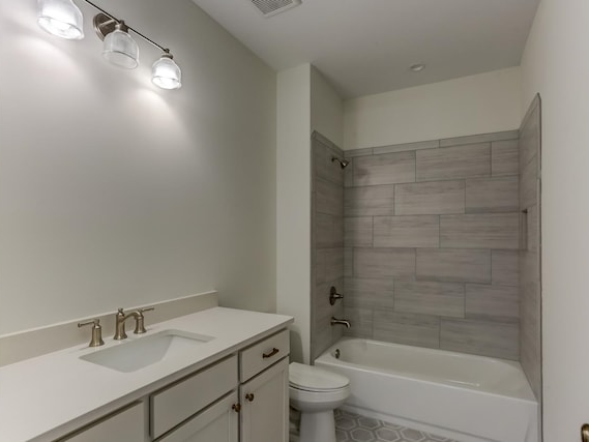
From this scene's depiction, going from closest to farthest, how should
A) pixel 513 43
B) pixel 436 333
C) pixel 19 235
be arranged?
pixel 19 235, pixel 513 43, pixel 436 333

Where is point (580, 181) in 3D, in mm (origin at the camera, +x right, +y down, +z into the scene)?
(987, -136, 1115)

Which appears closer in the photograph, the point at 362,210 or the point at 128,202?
the point at 128,202

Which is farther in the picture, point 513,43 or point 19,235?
point 513,43

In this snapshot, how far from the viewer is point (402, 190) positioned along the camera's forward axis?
2927 mm

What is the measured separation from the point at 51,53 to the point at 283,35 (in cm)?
140

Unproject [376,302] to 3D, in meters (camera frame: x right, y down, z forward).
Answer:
(0.75, 0.75, 3.00)

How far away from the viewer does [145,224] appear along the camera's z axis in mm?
1597

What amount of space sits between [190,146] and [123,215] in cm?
57

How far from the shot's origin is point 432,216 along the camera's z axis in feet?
9.22

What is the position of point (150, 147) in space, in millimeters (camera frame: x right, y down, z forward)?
(-705, -361, 1632)

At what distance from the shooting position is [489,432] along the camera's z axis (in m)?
1.98

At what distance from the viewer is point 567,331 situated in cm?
127

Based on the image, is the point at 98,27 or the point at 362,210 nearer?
the point at 98,27

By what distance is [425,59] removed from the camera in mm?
2456

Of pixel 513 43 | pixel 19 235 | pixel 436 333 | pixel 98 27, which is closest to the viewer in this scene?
pixel 19 235

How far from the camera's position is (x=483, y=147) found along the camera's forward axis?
2.63 metres

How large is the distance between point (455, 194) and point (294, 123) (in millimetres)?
1467

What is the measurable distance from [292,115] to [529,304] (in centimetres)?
212

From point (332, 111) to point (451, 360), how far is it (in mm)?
2350

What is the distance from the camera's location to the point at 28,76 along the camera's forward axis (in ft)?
3.89

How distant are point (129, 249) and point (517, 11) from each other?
98.6 inches

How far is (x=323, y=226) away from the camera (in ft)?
8.94
